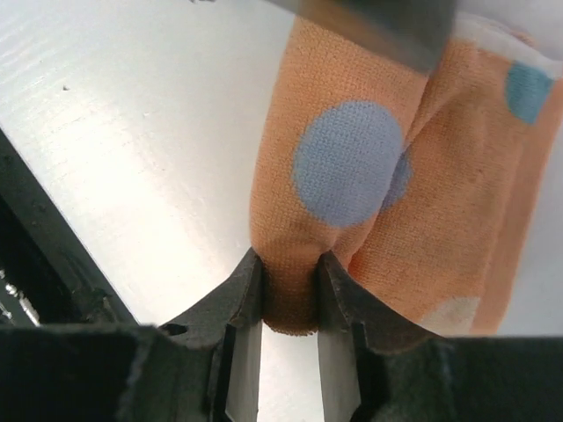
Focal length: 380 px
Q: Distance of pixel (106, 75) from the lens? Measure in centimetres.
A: Depth: 15.7 cm.
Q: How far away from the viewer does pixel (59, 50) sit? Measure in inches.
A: Around 6.1 in.
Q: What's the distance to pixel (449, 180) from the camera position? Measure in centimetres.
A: Depth: 15.2 cm.
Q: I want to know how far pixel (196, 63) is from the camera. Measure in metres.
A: It's 0.156 m away.
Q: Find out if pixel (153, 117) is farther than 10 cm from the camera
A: yes
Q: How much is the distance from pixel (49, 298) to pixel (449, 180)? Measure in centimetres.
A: 18.2 cm or so.
